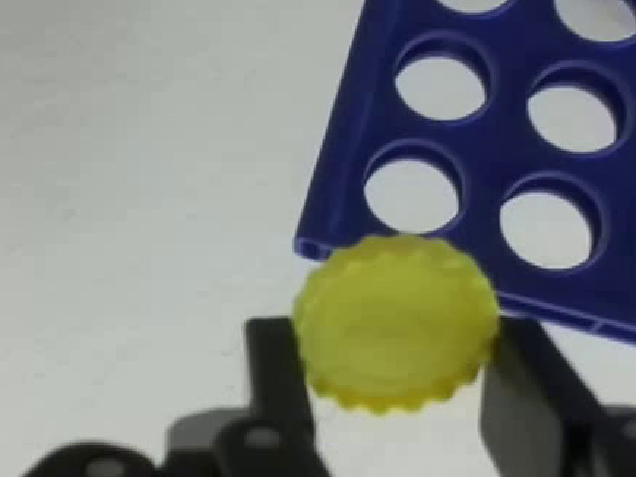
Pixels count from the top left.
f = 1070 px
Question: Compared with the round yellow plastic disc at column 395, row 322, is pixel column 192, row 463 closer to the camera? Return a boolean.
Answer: True

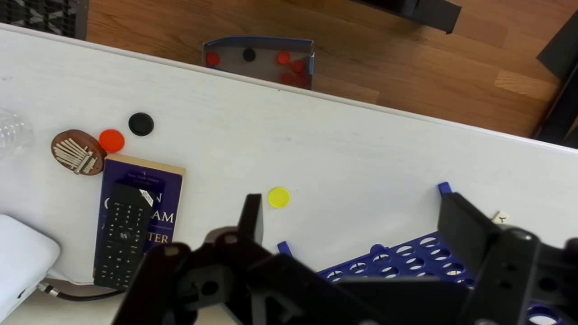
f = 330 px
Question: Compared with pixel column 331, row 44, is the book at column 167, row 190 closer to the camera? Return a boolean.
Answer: True

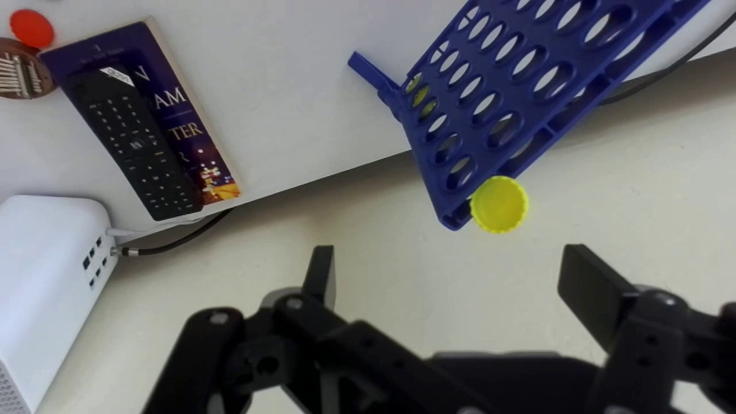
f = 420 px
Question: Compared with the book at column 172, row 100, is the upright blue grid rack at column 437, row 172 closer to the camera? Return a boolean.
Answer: True

